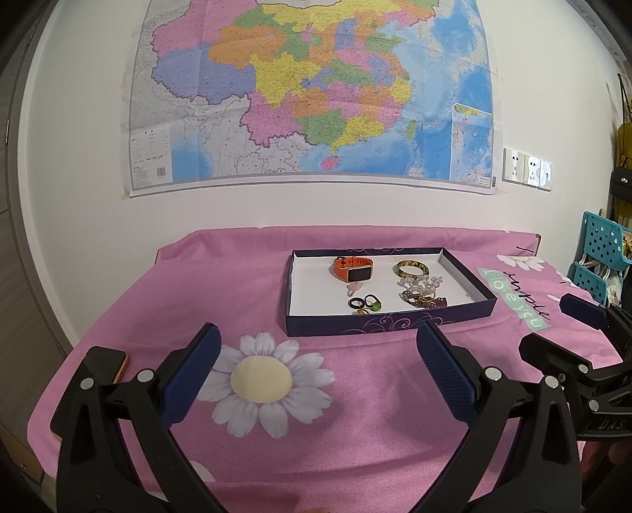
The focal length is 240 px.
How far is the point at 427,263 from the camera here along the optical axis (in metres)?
0.445

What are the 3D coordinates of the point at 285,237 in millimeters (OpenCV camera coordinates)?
(-67, -37, 508)

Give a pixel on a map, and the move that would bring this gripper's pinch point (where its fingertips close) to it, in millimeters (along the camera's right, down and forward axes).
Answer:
(312, 91), offset (-10, -361, 275)

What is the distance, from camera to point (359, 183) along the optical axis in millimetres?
490

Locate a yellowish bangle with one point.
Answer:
[411,269]

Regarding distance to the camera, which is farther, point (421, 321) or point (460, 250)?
point (460, 250)

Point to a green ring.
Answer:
(376, 305)

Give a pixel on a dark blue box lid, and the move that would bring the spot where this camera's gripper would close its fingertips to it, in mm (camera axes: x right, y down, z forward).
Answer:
(387, 322), offset (84, 45, 144)

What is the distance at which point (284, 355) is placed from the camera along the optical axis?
0.250 m

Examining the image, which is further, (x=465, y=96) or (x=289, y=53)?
(x=465, y=96)

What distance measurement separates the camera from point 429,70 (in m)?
0.377

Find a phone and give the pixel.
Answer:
[121, 365]

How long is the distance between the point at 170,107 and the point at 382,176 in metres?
0.507

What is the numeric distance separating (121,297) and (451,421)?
1.642 ft

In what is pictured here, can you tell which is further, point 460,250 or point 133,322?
point 460,250

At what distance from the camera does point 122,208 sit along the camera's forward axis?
486 mm

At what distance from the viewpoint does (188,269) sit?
0.425 m

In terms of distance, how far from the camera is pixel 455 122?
16.88 inches

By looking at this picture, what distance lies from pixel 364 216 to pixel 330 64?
0.340 meters

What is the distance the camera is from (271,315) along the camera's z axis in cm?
31.4

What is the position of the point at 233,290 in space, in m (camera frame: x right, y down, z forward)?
(-0.133, 0.056, 0.364)

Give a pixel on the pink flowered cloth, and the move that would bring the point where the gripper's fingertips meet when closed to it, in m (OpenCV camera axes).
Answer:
[316, 395], offset (-0.001, 0.098, 0.072)

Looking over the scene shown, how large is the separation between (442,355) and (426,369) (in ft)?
0.583
